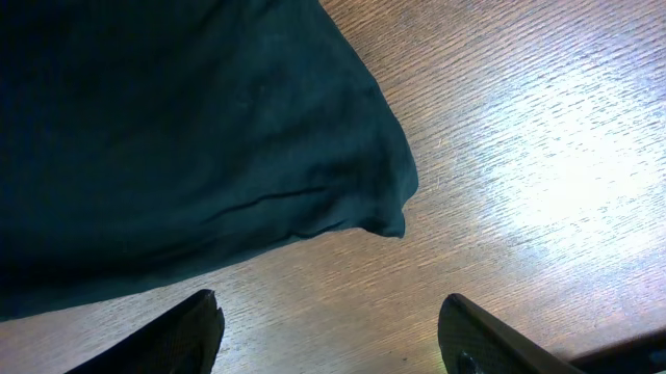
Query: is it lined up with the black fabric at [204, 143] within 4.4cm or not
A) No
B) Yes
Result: A
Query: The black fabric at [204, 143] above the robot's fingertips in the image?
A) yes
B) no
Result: A
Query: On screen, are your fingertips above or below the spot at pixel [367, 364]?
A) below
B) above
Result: B
